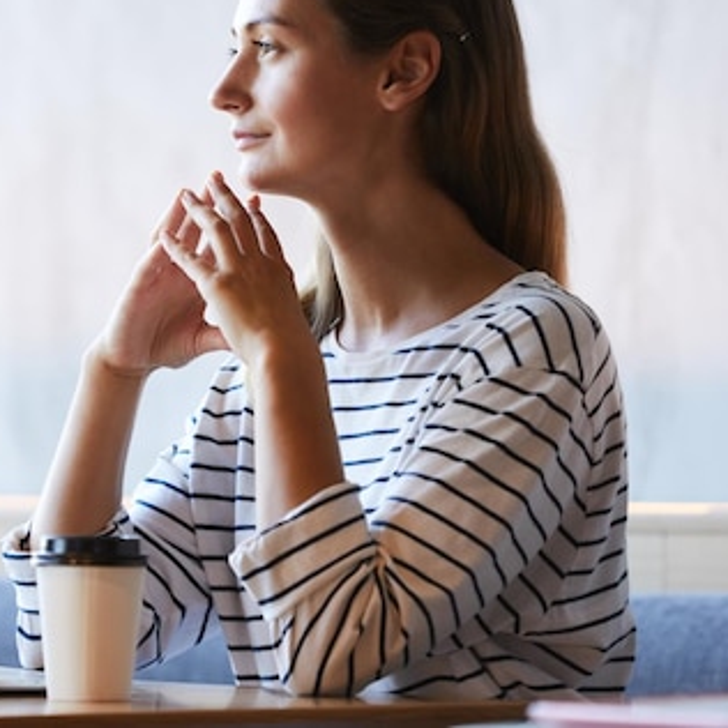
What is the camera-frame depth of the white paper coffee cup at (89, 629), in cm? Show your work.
Opposite edges: (91, 535), (91, 703)
True size across the view ≈ 12.2 cm
Apparent size = 703 - 535 = 168 px
Focal length ≈ 3740 px
Distance = focal length * true size / apparent size = 3740 * 12.2 / 168 = 271.6 cm
